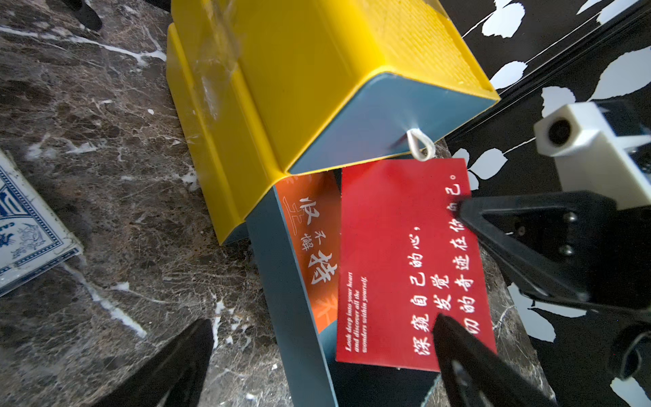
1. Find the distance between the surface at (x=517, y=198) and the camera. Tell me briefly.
Approximately 154 millimeters.
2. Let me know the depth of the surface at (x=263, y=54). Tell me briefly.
It's about 122 millimeters away.
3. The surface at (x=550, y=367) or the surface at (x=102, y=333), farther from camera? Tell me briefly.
My answer is the surface at (x=550, y=367).
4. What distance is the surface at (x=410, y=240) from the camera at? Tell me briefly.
158 millimeters.
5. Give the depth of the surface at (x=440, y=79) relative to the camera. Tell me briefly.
Roughly 112 millimeters.
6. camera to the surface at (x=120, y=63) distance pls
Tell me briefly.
About 257 millimeters.
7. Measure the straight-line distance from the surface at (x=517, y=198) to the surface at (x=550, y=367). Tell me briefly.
I'd say 691 millimeters.
